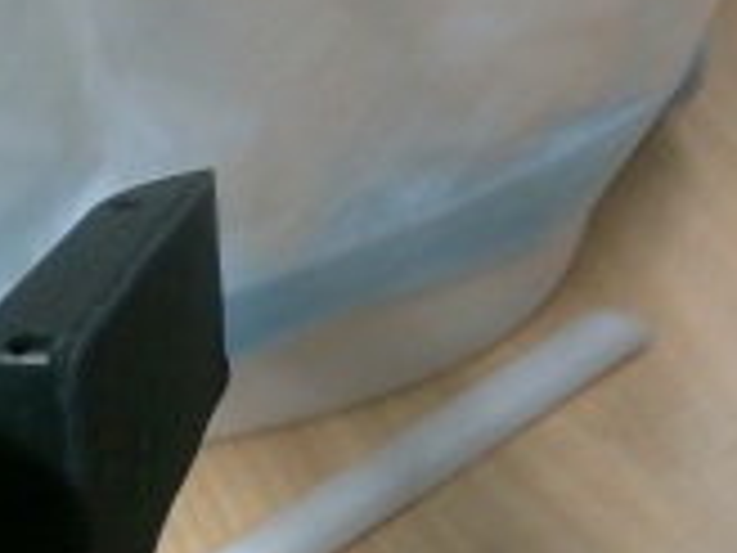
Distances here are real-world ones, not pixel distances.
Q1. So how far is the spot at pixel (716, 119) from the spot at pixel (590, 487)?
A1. 10.6 centimetres

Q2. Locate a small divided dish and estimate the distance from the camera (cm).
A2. not in this picture

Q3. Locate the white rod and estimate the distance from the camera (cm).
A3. (343, 523), 18.7 centimetres

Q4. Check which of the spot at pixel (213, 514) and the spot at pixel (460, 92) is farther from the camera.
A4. the spot at pixel (213, 514)

